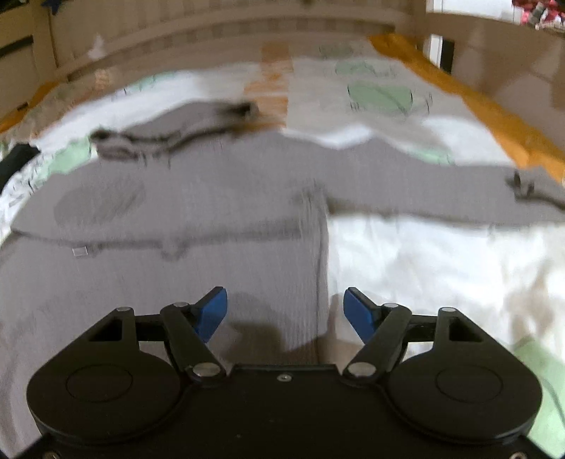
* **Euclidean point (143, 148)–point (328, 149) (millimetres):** 246
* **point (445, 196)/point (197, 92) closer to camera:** point (445, 196)
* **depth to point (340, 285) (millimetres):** 161
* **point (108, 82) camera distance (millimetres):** 841
